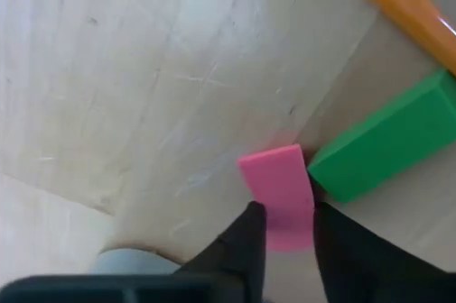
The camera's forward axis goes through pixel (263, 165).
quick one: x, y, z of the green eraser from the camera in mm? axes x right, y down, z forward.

(36, -9, 82)

